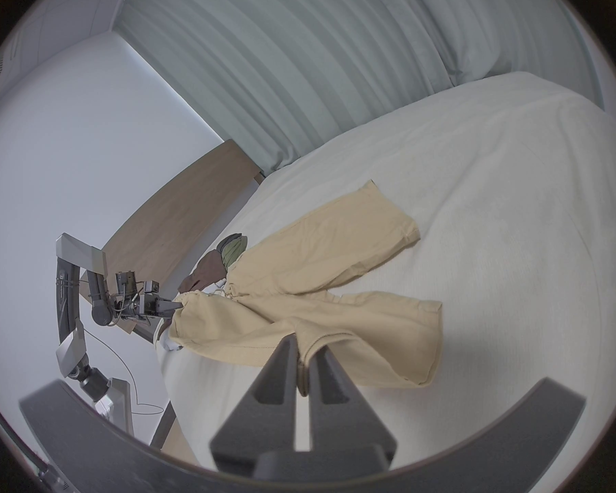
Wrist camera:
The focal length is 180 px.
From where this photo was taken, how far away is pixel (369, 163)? 48.8 cm.
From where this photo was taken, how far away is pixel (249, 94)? 96.2 cm.
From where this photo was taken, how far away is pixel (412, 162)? 35.5 cm.
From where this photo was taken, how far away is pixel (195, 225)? 99.5 cm.
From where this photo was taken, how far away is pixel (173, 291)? 84.2 cm.
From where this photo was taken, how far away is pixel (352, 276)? 24.8 cm.
